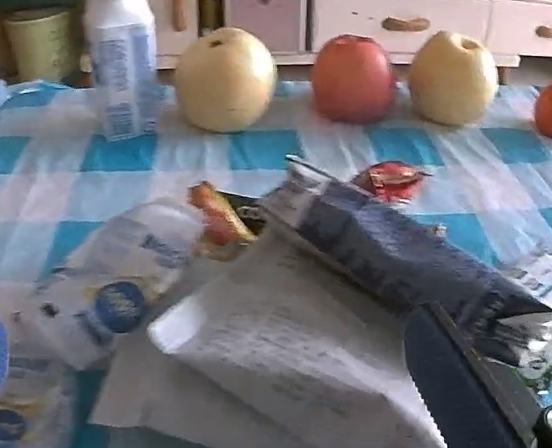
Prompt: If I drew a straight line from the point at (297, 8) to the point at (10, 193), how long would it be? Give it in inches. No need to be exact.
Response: I get 44 inches.

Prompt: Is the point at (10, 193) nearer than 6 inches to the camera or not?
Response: Nope

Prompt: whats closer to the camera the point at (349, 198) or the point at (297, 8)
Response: The point at (349, 198), by the look of it.

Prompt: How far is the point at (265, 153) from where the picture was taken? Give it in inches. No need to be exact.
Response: Close to 15 inches.

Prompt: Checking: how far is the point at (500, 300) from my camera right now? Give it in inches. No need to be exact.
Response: That's 7 inches.

